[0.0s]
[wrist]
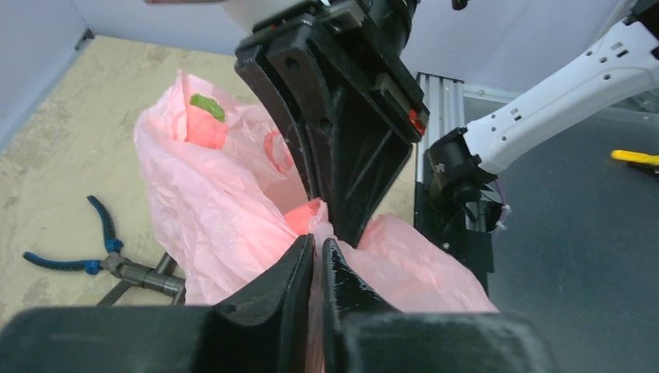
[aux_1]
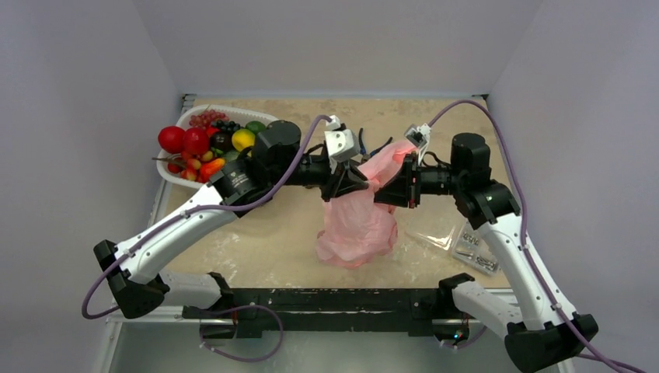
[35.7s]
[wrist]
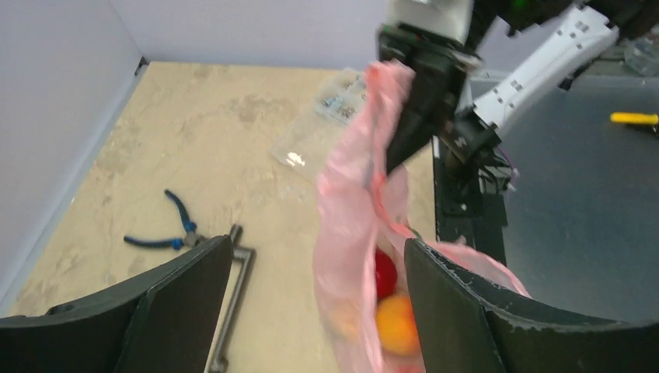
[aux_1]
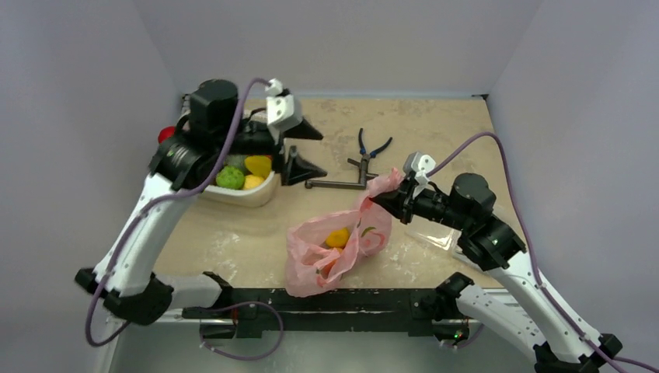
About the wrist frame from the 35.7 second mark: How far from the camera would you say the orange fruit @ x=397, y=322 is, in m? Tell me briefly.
Estimated at 0.478m.
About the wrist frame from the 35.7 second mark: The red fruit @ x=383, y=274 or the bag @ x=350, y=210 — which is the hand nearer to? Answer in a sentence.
It's the bag that's closer.
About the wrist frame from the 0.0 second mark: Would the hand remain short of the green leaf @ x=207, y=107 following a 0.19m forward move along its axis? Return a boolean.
False
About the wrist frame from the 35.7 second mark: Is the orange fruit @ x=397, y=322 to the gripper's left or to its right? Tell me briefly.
Confirmed: right.
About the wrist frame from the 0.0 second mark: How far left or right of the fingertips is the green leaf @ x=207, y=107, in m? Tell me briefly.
Just about 0.092m left.
